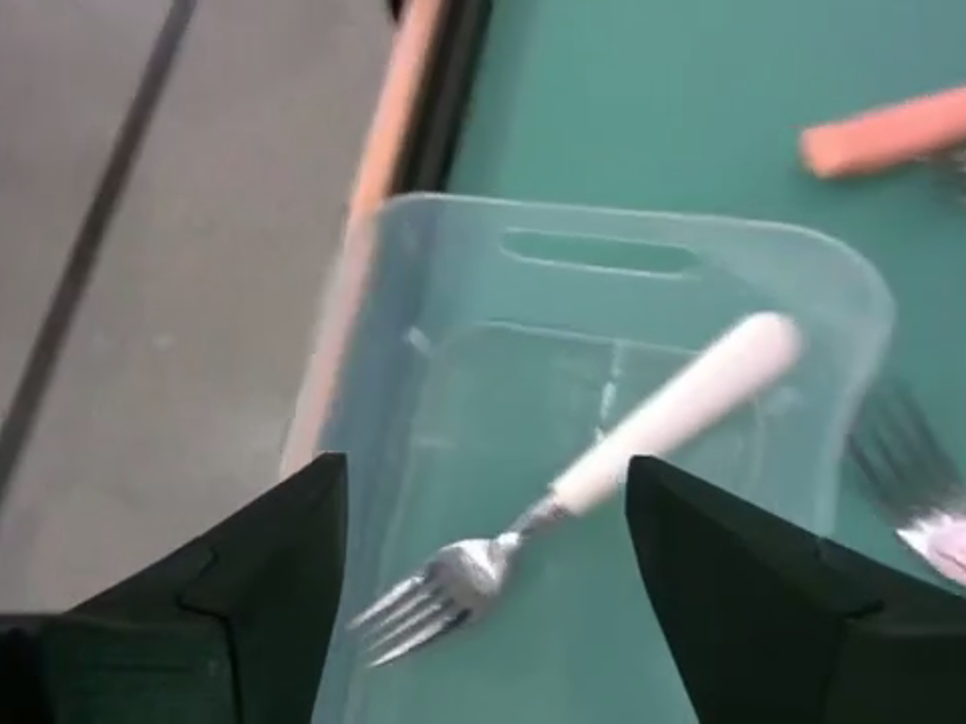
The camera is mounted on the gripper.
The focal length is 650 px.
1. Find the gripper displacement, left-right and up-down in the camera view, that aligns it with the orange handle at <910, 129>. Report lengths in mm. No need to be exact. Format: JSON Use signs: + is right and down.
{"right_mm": 150, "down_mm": -57}
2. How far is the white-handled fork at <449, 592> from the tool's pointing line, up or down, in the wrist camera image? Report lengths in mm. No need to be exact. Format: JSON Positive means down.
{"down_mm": 95}
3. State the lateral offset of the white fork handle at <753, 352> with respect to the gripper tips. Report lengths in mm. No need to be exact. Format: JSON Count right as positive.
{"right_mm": 91}
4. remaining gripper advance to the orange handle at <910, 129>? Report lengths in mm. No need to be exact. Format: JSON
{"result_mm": 134}
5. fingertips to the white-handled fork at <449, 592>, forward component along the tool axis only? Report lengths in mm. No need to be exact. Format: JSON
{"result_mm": 89}
